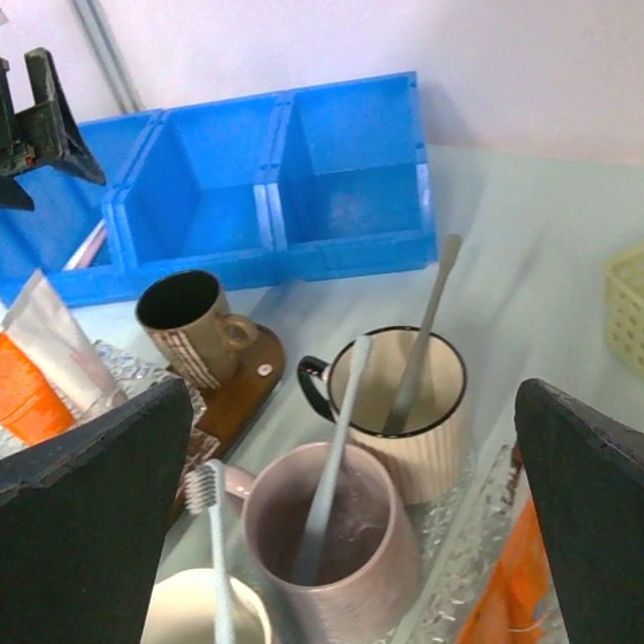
end effector tip to the pink mug at x=357, y=603 distance - 0.203 m
the toothbrush at x=306, y=566 camera distance - 0.346 m
hand lateral shift for the toothbrush at x=306, y=566 - left by 0.027 m
